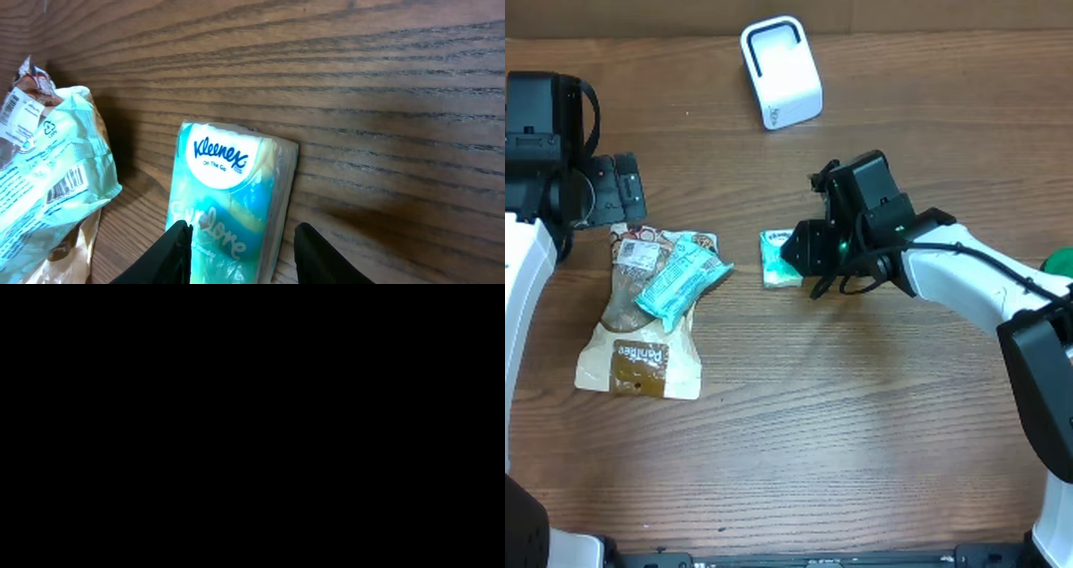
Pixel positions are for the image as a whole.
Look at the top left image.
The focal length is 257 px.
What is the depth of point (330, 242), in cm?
11.1
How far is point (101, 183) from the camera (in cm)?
14.6
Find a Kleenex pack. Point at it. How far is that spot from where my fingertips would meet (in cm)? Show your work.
Where the fingertips would meet: pixel (249, 234), depth ~ 9.5 cm
Kleenex pack: pixel (229, 189), depth ~ 10.4 cm
Forward = object depth - fingertip depth = 10.4 - 9.5 = 0.9 cm
Right of the fingertips ~ -0.8 cm
Down from the fingertips ~ -1.5 cm
Total distance = sqrt(forward**2 + right**2 + down**2) = sqrt(0.9**2 + (-0.8)**2 + (-1.5)**2) = 1.9 cm
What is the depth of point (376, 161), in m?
0.102
